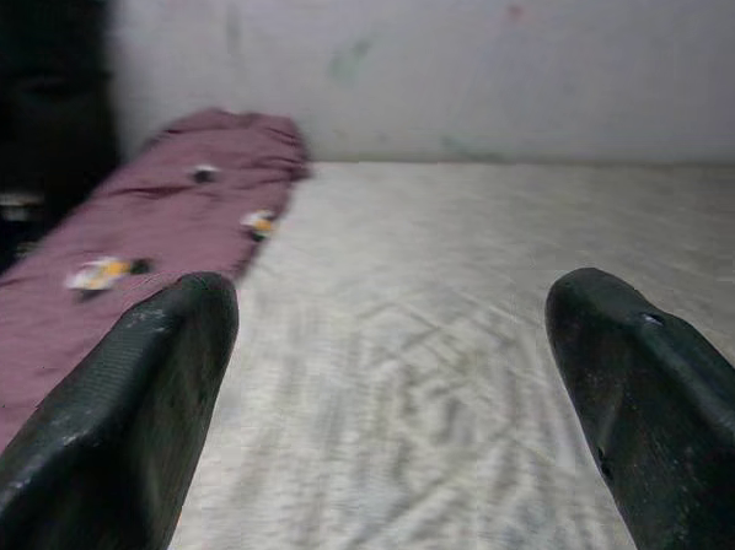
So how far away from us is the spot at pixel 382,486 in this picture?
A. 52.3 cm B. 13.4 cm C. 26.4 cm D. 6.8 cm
A
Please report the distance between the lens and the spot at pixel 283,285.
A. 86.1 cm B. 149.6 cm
A
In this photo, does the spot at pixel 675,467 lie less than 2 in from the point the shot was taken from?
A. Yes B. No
B
